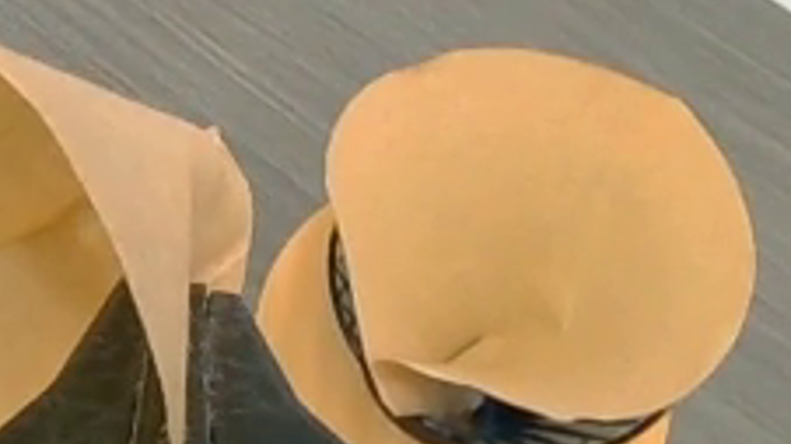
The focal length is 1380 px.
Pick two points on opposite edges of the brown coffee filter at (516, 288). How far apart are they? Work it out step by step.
Real span ~ 9.4 cm
Endpoints: (329, 195), (698, 379)
Span in the image = sqrt((698 - 329)**2 + (379 - 195)**2) = 412 px
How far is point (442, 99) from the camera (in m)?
0.35
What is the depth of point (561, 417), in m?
0.29
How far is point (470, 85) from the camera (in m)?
0.35
